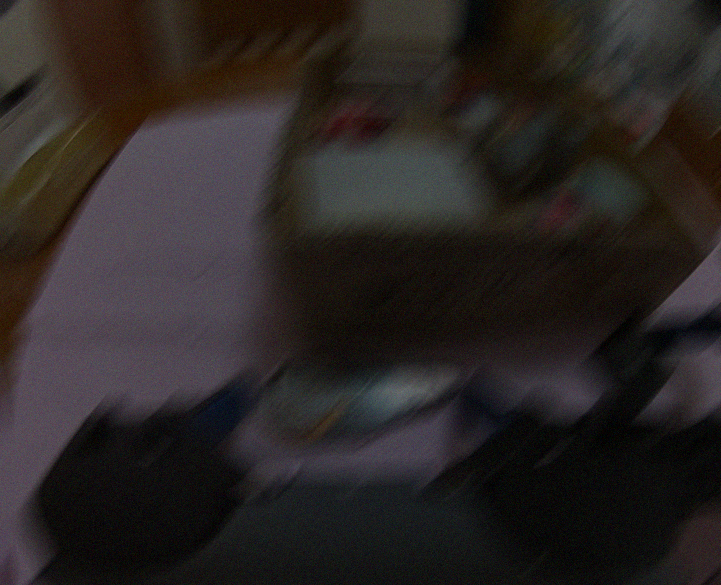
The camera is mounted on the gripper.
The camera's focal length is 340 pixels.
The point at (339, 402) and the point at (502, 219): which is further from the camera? The point at (502, 219).
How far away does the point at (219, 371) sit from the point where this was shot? 0.154 m.
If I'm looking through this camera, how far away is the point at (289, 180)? 0.121 m.
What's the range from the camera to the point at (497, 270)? 0.119 m.
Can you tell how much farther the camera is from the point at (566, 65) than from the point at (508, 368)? 1.996 m.
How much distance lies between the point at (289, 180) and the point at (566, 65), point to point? 3.687 m.
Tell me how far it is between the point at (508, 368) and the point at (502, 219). 0.096 m.
